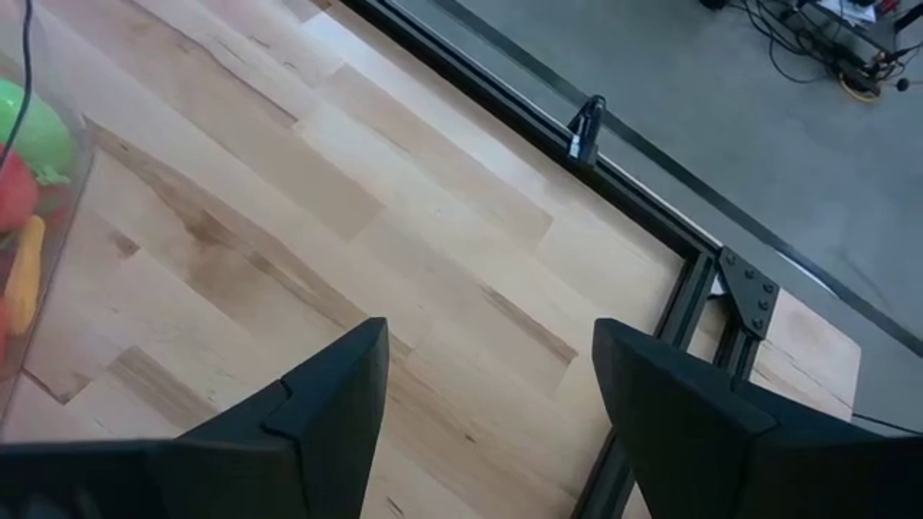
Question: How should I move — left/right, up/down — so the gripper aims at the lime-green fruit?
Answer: left by 279 mm; up by 17 mm

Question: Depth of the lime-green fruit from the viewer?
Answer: around 300 mm

